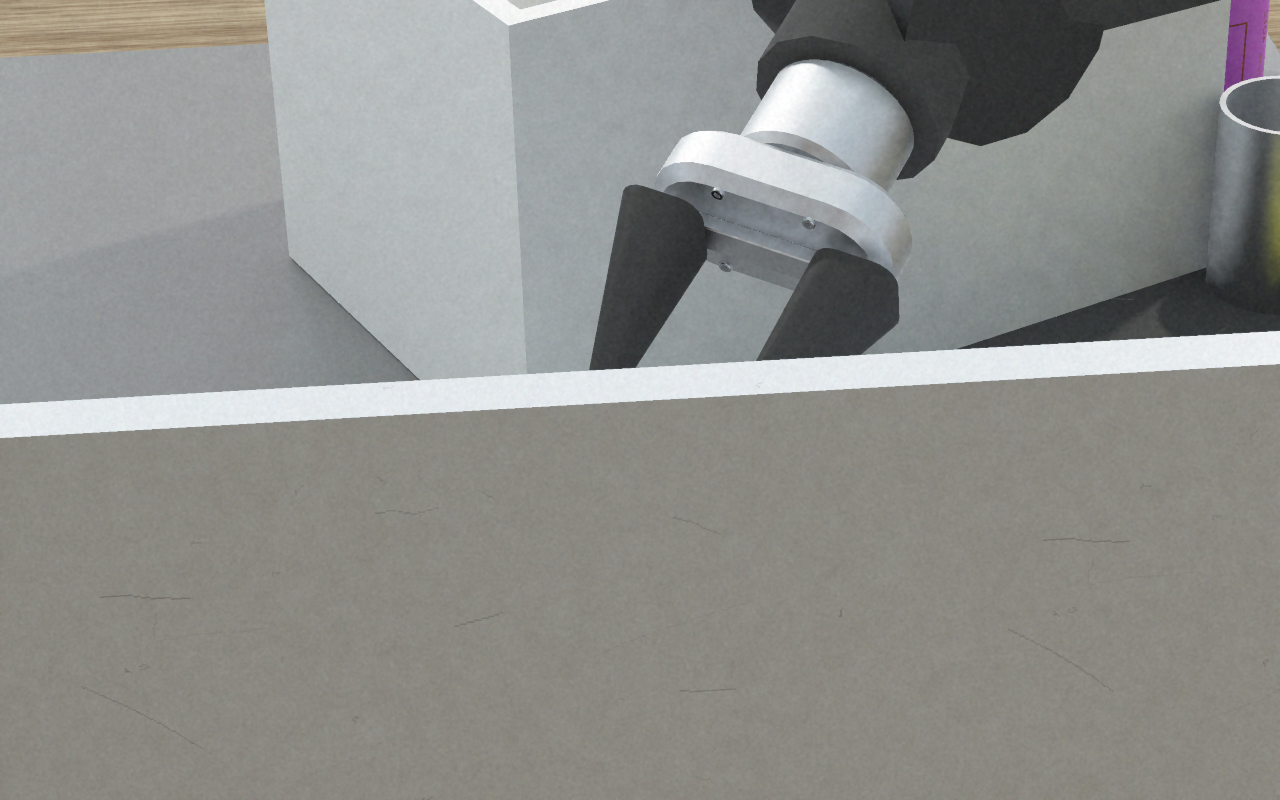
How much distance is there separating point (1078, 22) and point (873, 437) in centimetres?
23.8

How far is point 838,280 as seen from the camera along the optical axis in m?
0.99

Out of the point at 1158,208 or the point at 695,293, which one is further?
the point at 1158,208

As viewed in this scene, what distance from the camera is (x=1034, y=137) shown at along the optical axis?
1.38 meters

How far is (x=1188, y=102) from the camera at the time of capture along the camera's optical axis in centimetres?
142.0

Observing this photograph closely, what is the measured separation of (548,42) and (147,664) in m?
0.38

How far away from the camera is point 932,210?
1.37 m

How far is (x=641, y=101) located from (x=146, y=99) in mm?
513

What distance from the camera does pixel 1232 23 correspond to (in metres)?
1.60

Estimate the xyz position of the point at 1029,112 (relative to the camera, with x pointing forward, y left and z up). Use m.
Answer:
(1.082, -0.141, 0.104)

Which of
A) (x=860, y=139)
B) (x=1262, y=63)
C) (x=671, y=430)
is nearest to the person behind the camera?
(x=671, y=430)

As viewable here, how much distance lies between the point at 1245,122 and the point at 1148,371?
0.52 m

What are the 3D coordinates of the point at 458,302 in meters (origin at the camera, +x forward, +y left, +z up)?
(1.333, 0.081, 0.043)

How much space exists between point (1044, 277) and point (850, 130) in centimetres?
41.7

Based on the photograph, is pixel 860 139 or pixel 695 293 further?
pixel 695 293

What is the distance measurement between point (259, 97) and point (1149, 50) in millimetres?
537

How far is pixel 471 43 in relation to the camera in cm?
124.2

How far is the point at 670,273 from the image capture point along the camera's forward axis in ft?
3.32

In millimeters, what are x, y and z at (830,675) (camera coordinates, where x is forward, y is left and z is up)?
(955, -61, -88)

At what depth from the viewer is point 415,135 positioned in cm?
132.3

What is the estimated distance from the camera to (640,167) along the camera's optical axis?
1270mm

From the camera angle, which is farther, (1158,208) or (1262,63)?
(1262,63)

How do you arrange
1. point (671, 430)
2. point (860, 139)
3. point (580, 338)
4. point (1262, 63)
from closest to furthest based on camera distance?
1. point (671, 430)
2. point (860, 139)
3. point (580, 338)
4. point (1262, 63)
